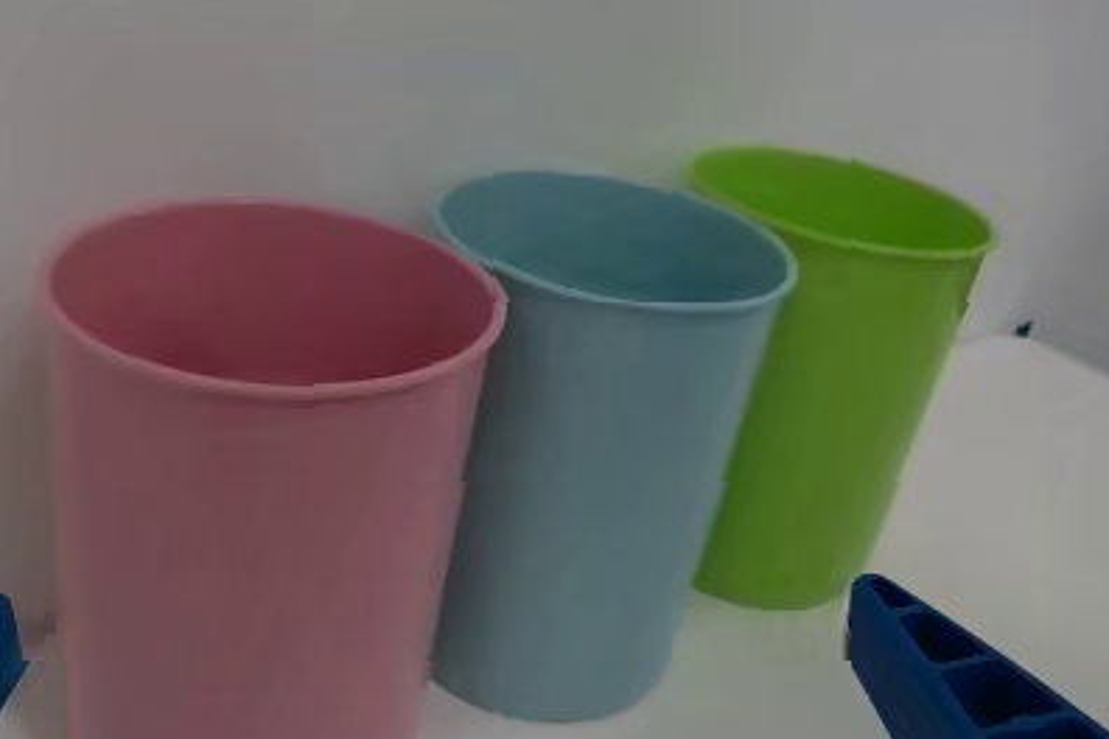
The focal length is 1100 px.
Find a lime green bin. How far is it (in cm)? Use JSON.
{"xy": [827, 429], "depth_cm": 56.9}
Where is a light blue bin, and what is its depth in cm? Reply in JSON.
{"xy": [628, 362], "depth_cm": 43.8}
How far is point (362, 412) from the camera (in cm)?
34.5
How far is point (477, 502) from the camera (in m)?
0.483
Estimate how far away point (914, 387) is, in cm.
57.6
